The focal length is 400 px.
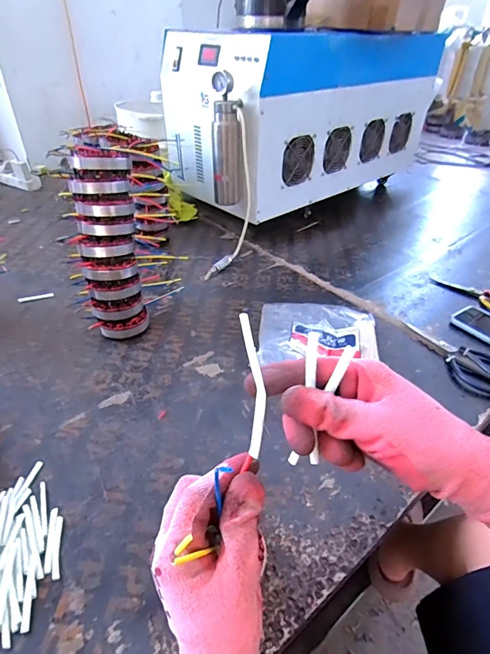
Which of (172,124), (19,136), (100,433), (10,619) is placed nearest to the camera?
(10,619)

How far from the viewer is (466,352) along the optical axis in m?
0.656

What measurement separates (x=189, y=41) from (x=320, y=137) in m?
0.374

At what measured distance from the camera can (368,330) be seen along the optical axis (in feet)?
2.263

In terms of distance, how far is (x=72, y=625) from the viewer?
0.356 meters

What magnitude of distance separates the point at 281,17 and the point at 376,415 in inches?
35.35

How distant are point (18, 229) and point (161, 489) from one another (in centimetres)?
85.6

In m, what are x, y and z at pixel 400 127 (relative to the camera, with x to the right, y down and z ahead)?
(0.467, -0.598, 1.189)

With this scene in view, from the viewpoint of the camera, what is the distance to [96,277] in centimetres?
62.8

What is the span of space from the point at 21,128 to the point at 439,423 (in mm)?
1553

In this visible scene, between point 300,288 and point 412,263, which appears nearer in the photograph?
point 300,288

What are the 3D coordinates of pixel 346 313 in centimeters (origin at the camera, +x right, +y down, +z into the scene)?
(18.8, -2.6, 73.7)

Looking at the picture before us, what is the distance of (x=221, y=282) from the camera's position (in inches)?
33.01

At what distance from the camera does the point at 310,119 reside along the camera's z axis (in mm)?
924

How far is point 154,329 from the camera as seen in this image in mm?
711

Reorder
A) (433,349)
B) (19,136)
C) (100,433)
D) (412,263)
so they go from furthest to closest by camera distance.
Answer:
1. (19,136)
2. (412,263)
3. (433,349)
4. (100,433)

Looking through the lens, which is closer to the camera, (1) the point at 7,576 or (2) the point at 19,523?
(1) the point at 7,576

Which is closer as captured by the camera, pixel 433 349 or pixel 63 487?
pixel 63 487

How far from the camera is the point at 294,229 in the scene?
106.0 centimetres

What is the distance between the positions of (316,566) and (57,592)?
9.92 inches

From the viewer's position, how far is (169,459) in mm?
497

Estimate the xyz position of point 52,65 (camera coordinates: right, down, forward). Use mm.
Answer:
(-633, -859, 1302)

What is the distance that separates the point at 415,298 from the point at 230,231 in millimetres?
483
